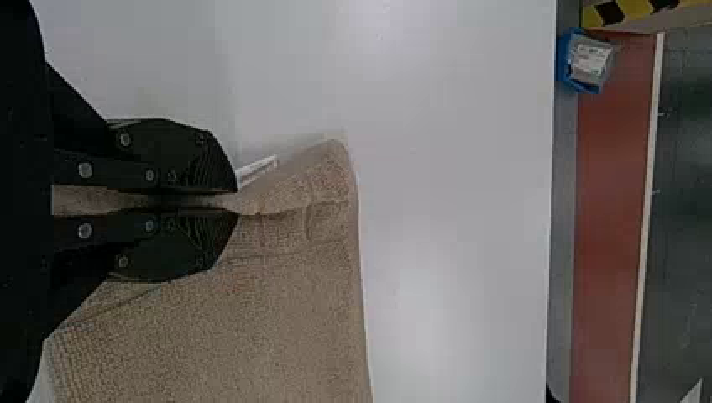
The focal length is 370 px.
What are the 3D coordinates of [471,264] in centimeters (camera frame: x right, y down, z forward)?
(9.7, 5.5, 30.8)

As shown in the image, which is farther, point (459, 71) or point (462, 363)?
point (462, 363)

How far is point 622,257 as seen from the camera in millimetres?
2249

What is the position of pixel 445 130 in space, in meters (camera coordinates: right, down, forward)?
(0.068, -0.053, 0.275)

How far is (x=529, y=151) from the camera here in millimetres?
329

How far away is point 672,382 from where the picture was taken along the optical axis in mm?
2995

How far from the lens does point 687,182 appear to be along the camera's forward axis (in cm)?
264.9

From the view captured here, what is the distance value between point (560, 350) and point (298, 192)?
2.293 meters

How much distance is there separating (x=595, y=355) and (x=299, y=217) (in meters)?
2.698

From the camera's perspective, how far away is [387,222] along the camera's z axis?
25.8cm

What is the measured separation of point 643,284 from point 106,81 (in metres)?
3.185

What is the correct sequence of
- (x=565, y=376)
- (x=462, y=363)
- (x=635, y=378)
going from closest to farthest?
(x=462, y=363) < (x=565, y=376) < (x=635, y=378)

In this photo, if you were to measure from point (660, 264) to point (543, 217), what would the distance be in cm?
303.1

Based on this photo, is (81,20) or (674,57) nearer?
(81,20)

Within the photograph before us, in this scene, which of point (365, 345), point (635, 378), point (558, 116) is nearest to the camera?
point (365, 345)

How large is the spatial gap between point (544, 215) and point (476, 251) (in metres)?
0.097

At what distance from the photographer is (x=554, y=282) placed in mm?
1882

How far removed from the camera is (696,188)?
275.7 cm

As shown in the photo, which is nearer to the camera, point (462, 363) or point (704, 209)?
point (462, 363)

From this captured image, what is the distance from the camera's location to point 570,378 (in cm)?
209.9

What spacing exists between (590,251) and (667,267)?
1.173 m

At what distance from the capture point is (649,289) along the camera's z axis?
253.2 cm

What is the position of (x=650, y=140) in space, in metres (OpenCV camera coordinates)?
(1.847, -0.376, 2.257)
